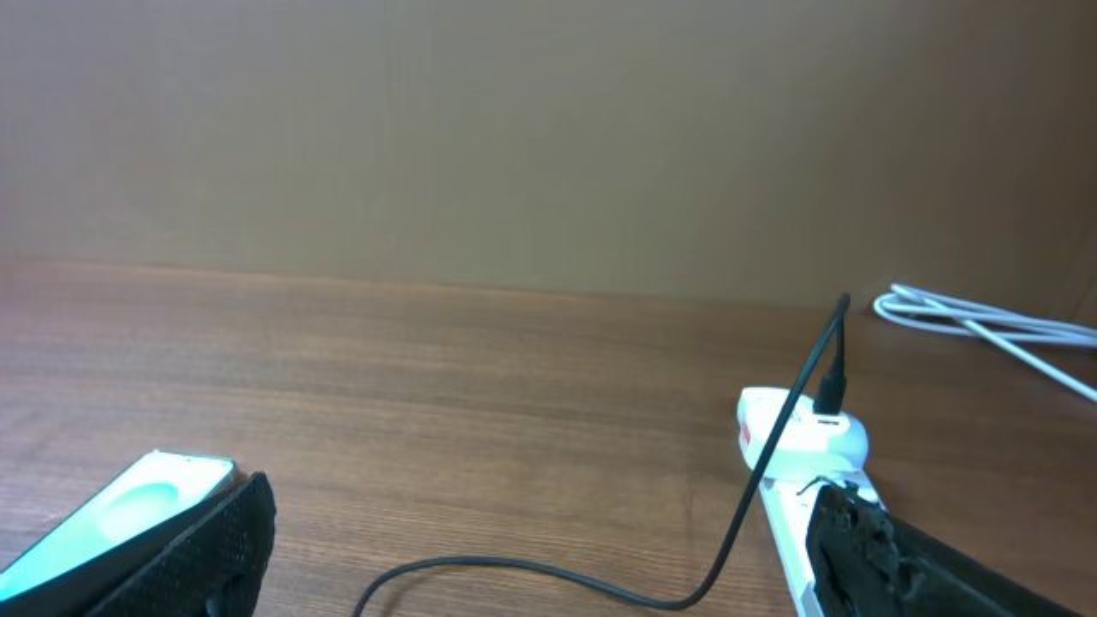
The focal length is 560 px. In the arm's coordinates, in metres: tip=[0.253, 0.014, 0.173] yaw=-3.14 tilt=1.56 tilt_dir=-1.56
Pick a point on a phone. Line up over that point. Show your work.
Phone: pixel (168, 480)
Where the gripper would land: below the picture
Offset right in the picture ≈ -0.230 m
Offset up in the picture ≈ 0.189 m
Picture right, in the arm's axes = (cos(yaw), sin(yaw)) = (cos(-3.14), sin(-3.14)) = (-1.000, -0.002)
Picture up, in the arm's axes = (-sin(yaw), cos(yaw)) = (0.002, -1.000)
Move = offset right × picture right + offset up × picture up = -0.230 × (-1.000, -0.002) + 0.189 × (0.002, -1.000) = (0.230, -0.189) m
New position = tip + move = (0.253, 0.014) + (0.230, -0.189) = (0.483, -0.175) m
Length of the move = √(0.230² + (-0.189)²) = 0.298 m
Lined up to begin with (within 0.02 m)? 0.298 ≥ 0.02, so no
